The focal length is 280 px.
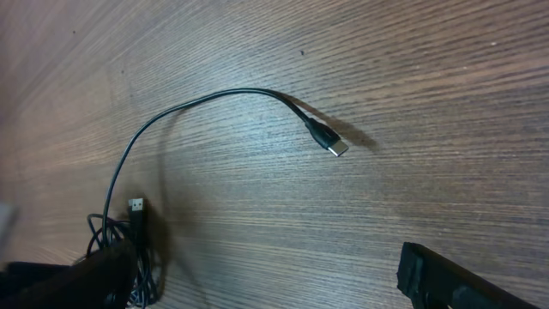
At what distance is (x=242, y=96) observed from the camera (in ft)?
0.64

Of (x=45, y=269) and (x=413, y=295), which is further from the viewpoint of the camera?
(x=45, y=269)

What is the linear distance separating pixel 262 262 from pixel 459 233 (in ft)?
0.42

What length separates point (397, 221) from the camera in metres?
0.15

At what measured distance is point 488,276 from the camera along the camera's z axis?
12.8cm

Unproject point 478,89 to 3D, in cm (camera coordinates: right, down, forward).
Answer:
(9.2, -2.8, 12.2)

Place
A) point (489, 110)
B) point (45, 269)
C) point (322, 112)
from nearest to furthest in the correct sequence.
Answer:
1. point (489, 110)
2. point (322, 112)
3. point (45, 269)

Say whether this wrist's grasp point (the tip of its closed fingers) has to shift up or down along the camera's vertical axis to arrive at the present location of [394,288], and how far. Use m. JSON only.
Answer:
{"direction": "down", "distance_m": 0.040}

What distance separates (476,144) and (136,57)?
0.27m

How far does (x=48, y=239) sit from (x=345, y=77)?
21.34 inches

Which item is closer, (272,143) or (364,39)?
(364,39)

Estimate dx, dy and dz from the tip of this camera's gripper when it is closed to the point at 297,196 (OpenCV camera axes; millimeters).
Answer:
(17, -7, 85)

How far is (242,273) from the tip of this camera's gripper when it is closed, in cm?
13.6

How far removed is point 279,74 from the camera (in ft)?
0.58

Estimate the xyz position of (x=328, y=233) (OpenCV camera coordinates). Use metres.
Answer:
(0.035, 0.049, 0.171)

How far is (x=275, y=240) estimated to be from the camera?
0.19m

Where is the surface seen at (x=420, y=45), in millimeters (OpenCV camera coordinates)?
(71, -52, 132)

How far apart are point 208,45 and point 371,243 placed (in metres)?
0.18

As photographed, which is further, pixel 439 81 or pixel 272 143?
pixel 272 143

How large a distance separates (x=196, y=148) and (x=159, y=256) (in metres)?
0.13

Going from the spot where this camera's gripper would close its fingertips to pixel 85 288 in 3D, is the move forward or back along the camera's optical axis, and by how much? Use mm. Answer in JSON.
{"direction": "back", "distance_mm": 25}

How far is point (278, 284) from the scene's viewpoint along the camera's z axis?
197 millimetres

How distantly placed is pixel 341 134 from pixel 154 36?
0.19 m

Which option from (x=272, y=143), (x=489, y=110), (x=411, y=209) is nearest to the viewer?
(x=489, y=110)

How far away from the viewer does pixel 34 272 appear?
0.21m

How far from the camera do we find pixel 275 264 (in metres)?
0.20

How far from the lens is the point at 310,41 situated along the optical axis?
6.42 inches
